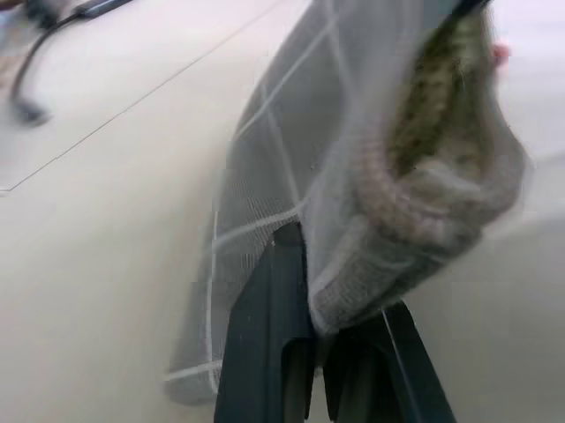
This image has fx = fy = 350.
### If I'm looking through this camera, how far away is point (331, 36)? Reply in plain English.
10.8 centimeters from the camera.

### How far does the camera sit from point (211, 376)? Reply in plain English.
9.8 centimeters.

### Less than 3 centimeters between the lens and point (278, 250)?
No.

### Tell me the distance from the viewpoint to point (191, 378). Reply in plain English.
It's 10.2 centimeters away.

